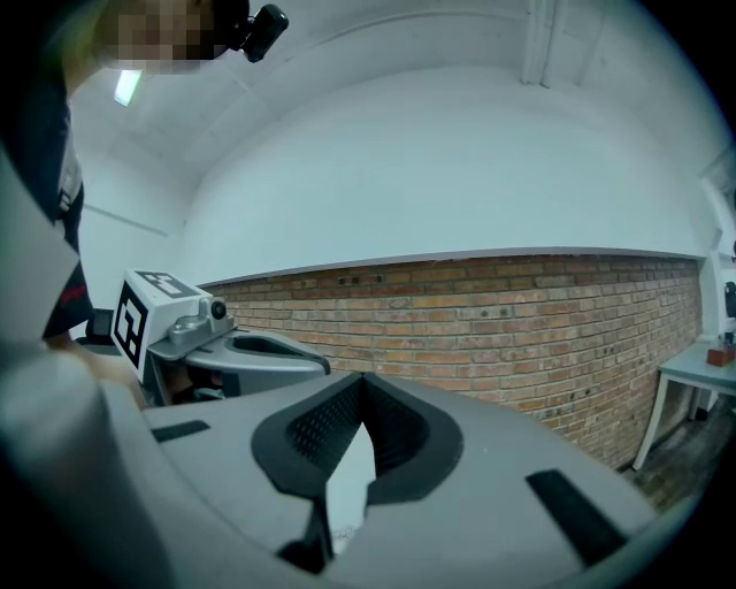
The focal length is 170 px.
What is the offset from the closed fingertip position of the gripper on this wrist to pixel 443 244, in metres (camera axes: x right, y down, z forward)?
(0.281, -0.215, 0.482)

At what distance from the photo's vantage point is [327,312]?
86.7cm

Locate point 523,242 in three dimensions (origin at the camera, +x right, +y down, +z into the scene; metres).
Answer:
(0.564, -0.170, 0.491)

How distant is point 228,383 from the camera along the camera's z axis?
0.092 m

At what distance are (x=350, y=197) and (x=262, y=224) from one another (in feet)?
1.926

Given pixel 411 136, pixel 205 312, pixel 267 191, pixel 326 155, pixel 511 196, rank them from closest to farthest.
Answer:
pixel 205 312 → pixel 511 196 → pixel 411 136 → pixel 326 155 → pixel 267 191

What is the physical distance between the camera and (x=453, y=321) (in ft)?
2.196

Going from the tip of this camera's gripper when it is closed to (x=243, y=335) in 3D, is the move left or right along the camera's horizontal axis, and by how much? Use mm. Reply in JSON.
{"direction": "left", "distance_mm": 114}

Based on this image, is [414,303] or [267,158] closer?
[414,303]

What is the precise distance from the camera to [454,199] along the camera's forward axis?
592mm

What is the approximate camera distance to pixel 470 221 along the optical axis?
564mm

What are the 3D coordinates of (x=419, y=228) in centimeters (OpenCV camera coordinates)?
(19.6, -23.1, 62.5)

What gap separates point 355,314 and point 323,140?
107.9cm

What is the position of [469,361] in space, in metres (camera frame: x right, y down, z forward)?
(0.418, 0.296, 0.620)

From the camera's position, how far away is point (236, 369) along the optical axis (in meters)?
0.095

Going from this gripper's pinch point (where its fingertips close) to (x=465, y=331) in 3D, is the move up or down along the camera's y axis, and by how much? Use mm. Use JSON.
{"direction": "down", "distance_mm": 122}

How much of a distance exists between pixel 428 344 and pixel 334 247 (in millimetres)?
575

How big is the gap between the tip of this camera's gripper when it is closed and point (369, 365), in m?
0.712

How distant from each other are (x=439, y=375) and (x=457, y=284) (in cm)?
38.8

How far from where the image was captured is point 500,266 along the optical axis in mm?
629

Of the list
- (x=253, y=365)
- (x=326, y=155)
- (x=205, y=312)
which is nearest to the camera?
(x=253, y=365)

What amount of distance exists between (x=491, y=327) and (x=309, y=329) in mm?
857

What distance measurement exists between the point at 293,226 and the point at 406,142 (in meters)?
0.711

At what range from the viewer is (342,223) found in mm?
738

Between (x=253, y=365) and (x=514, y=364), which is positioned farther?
(x=514, y=364)

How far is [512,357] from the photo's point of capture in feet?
1.847

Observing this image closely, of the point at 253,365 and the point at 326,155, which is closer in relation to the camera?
the point at 253,365
